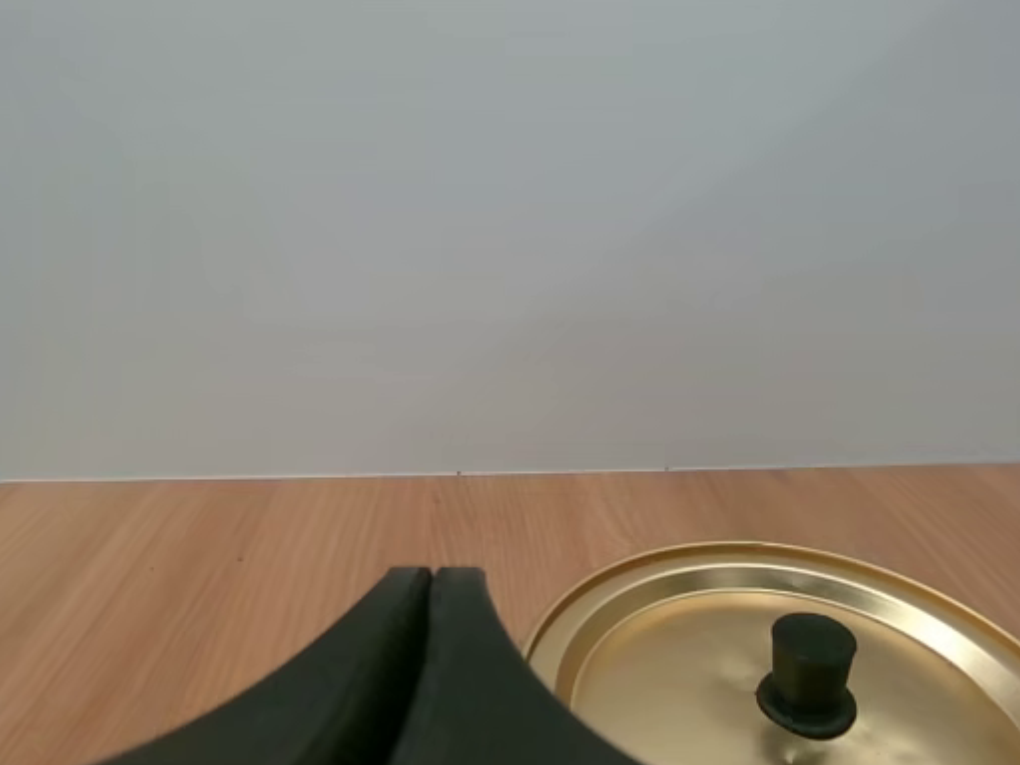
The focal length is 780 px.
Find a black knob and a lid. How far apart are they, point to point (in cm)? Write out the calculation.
Black knob: pixel (805, 696), depth ~ 21.3 cm
Lid: pixel (861, 732), depth ~ 21.4 cm
Gap in the image plane ~ 2.0 cm
Depth gap = 21.4 - 21.3 = 0.1 cm
Straight-line distance = sqrt(gap in the image plane**2 + depth gap**2) = sqrt(2.0**2 + 0.1**2) = 2.0 cm
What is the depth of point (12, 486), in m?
0.49
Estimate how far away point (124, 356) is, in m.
0.47
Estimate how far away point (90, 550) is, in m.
0.43
